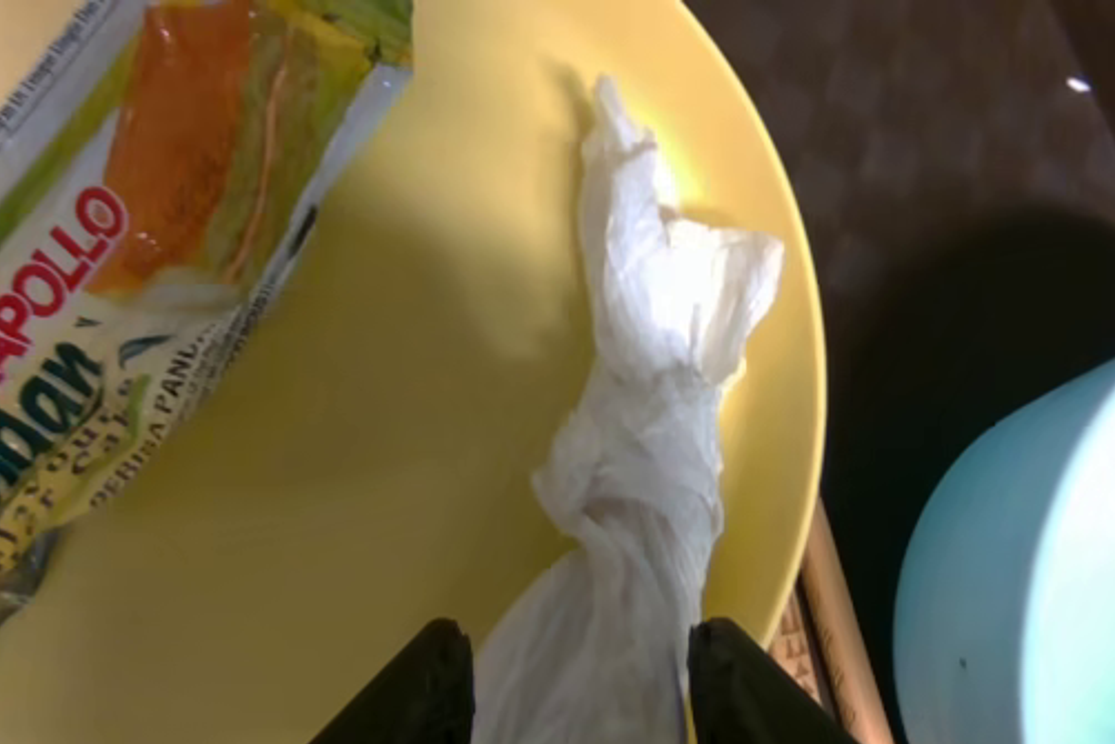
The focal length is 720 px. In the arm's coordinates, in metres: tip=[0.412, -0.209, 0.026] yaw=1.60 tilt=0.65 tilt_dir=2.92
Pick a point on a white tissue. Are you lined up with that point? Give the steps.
White tissue: at (580, 669)
Where the gripper would land if lowered straight down: (566, 656)
Offset right in the image ≈ 0.002 m
Offset up in the image ≈ -0.001 m
Image right, in the arm's axes = (cos(yaw), sin(yaw)) = (cos(1.60), sin(1.60)) = (-0.029, 1.000)
Image up, in the arm's axes = (-sin(yaw), cos(yaw)) = (-1.000, -0.029)
Move = offset right · image right + offset up · image up = 0.002 · (-0.029, 1.000) + (-0.001) · (-1.000, -0.029) = (0.001, 0.002) m
Target = tip + move = (0.412, -0.209) + (0.001, 0.002) = (0.413, -0.207) m
Distance to move = √(0.001² + 0.002²) = 0.002 m
Lined up (within 0.02 m)? 0.002 < 0.02, so yes
